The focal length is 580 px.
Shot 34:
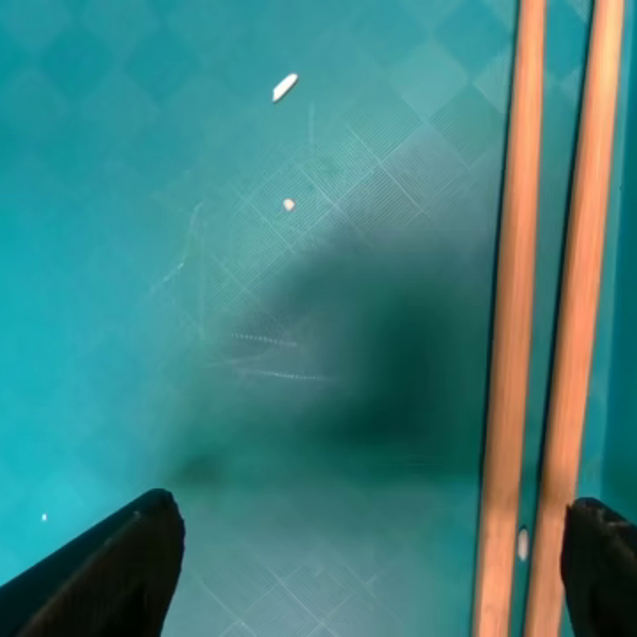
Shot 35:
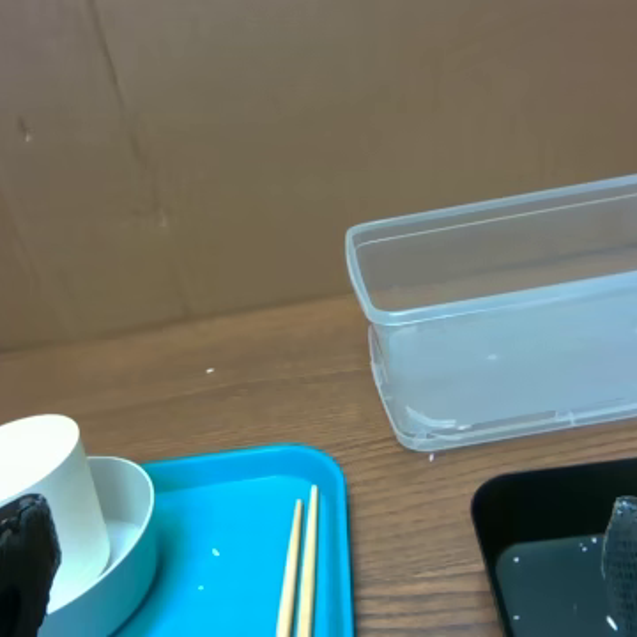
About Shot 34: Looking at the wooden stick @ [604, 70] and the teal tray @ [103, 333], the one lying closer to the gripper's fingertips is the teal tray.
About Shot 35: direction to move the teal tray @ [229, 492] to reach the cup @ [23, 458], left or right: left
